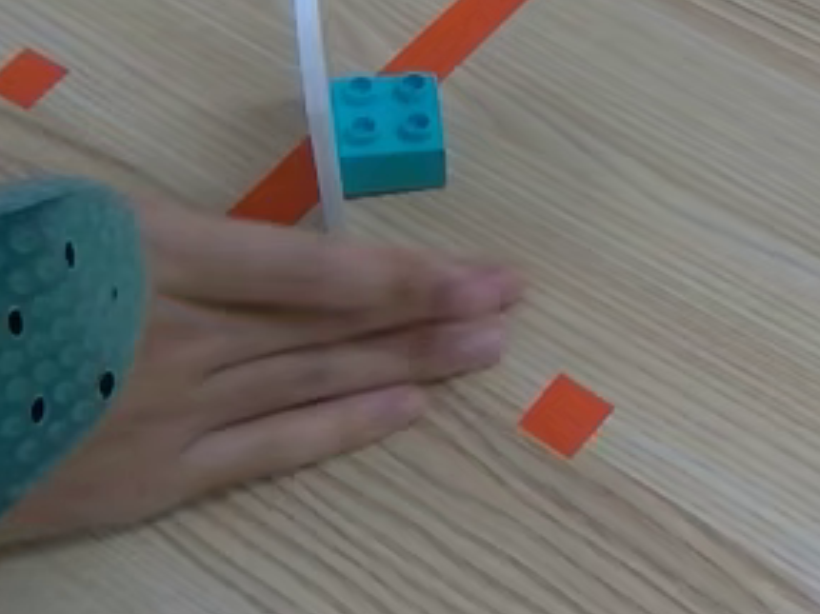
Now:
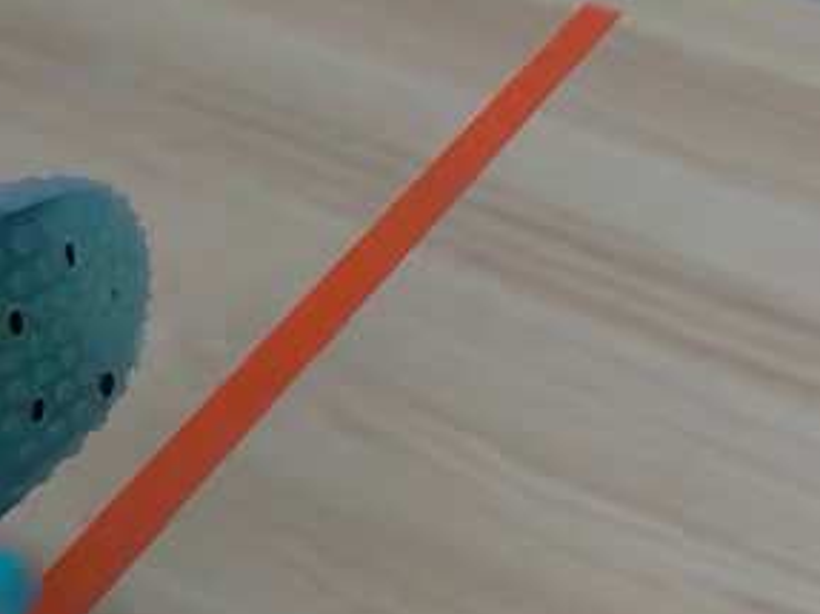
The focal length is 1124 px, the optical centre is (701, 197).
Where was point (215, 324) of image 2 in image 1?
[370, 17]
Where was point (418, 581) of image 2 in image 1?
[557, 272]
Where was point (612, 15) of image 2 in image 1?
out of view
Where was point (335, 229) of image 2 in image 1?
out of view
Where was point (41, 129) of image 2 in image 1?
out of view
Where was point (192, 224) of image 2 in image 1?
out of view
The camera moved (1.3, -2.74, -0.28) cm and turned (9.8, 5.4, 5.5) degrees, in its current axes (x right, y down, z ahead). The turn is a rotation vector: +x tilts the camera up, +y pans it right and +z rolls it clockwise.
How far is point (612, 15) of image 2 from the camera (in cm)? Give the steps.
Match in image 1: out of view, so can't triangulate
Estimated depth ~ 53.6 cm
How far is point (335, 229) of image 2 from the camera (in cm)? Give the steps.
Match in image 1: out of view, so can't triangulate
Estimated depth ~ 42.0 cm
